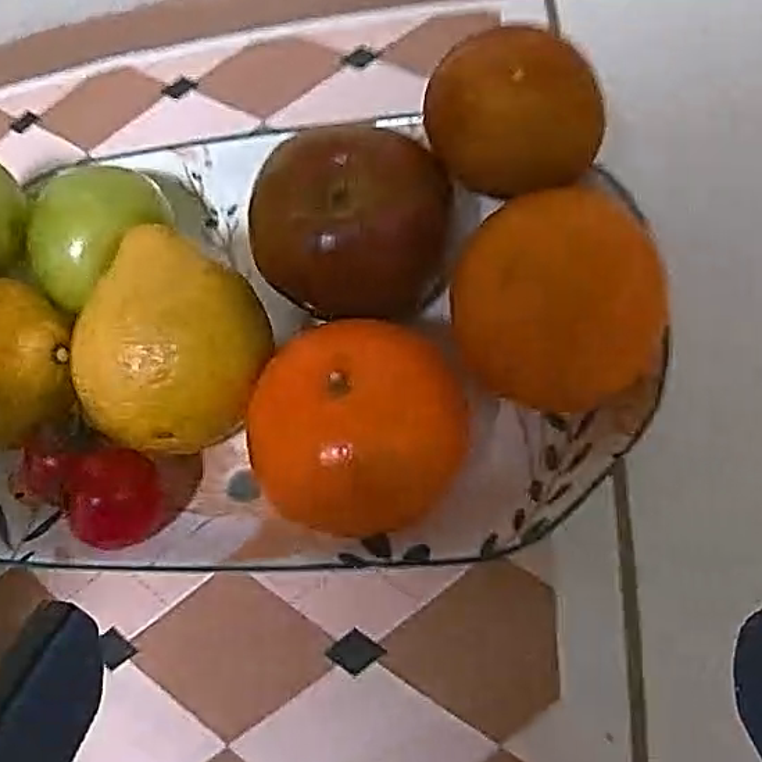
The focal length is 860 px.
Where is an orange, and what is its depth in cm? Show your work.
Pixel: (354, 419)
Edge pixels: (249, 428), (468, 428)
Span in pixels = 468 - 249 = 219 px
Actual span ≈ 5.9 cm
Distance = focal length * actual span / span in pixels = 860 * 5.9 / 219 = 23.2 cm
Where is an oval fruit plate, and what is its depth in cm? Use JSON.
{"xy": [532, 464], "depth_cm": 25.4}
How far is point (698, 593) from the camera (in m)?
0.243
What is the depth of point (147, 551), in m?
0.248
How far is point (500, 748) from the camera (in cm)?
23.5
